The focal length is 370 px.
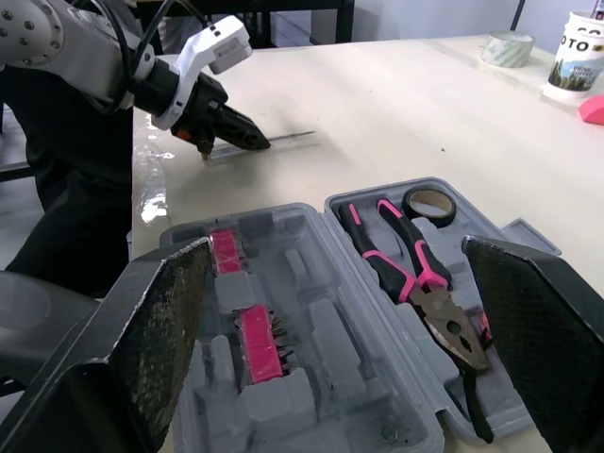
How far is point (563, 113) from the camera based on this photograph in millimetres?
480

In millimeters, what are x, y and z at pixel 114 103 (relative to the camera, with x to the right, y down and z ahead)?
(-162, -106, 316)

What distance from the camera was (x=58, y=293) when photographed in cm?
36.1

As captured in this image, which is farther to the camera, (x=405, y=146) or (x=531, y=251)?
(x=405, y=146)

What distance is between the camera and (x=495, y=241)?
0.302 feet

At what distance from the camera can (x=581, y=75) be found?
0.49m

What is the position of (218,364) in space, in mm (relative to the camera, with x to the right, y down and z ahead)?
(-46, 77, 200)

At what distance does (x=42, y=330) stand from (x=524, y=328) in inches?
15.02

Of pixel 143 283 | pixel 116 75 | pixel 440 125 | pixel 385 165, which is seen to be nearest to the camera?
pixel 143 283

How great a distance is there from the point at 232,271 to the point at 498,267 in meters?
0.19

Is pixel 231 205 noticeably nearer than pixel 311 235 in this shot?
No

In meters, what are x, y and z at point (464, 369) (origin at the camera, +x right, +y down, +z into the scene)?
(0.090, 0.080, 0.200)

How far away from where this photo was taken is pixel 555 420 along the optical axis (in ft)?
0.22

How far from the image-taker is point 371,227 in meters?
0.28

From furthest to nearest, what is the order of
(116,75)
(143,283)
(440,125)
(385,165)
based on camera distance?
(440,125), (385,165), (116,75), (143,283)

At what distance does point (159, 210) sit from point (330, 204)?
0.496ft

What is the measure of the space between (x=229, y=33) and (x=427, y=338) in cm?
28.5

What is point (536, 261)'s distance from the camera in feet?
0.24

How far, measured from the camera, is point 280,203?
0.33 meters

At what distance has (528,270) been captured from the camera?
0.07m

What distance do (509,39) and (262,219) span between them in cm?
57.7

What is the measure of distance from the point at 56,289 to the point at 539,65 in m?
0.79

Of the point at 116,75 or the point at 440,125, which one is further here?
the point at 440,125
